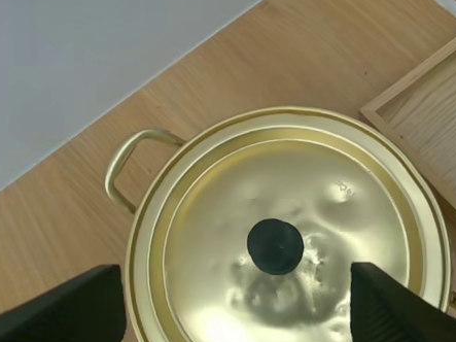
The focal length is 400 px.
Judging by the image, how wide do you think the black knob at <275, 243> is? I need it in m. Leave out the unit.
0.03
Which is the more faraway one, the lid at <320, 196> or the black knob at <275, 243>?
lid
